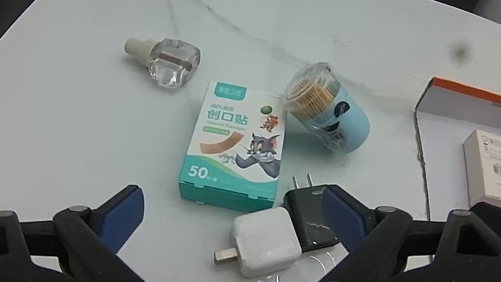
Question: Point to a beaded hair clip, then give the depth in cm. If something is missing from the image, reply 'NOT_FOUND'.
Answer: NOT_FOUND

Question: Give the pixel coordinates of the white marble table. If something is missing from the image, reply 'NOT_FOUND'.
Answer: <53, 121>

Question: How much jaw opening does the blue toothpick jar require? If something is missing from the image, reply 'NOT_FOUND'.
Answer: Roughly 4.3 centimetres

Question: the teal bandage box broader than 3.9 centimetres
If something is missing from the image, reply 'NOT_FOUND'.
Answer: Yes

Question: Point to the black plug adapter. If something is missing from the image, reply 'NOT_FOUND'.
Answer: <308, 212>

